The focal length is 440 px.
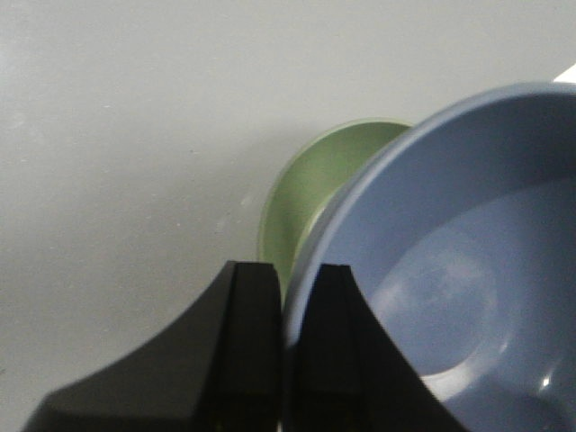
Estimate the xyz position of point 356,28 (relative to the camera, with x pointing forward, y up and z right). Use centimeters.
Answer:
(30.1, 11.4, 4.6)

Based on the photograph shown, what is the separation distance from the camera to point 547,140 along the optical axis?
13.4cm

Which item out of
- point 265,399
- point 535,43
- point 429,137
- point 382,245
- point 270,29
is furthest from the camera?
point 535,43

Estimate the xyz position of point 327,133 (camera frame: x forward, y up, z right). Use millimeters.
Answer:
(223, 32, 19)

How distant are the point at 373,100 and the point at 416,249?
16.6 centimetres

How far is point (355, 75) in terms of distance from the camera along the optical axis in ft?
0.976

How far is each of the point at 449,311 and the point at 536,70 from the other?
25.1 centimetres

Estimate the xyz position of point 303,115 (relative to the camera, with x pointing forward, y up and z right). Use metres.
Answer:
(0.287, 0.052, 0.010)

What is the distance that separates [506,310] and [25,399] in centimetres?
24.4

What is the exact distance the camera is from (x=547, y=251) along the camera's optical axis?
0.156 metres

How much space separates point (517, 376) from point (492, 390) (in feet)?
0.033

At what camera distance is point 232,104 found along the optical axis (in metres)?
0.278

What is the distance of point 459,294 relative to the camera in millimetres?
159

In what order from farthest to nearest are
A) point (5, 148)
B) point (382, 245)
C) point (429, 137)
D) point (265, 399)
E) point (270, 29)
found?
point (270, 29) → point (5, 148) → point (382, 245) → point (429, 137) → point (265, 399)

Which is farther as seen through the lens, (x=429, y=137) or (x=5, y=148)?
(x=5, y=148)

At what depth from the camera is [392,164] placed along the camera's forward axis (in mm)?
124

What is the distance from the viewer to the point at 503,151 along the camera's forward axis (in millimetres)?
137

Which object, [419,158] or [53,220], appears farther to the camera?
[53,220]

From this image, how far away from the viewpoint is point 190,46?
0.276 metres

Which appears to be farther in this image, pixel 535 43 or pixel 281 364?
pixel 535 43

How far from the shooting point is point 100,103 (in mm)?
262

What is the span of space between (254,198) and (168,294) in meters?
0.076

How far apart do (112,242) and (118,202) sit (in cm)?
2.4
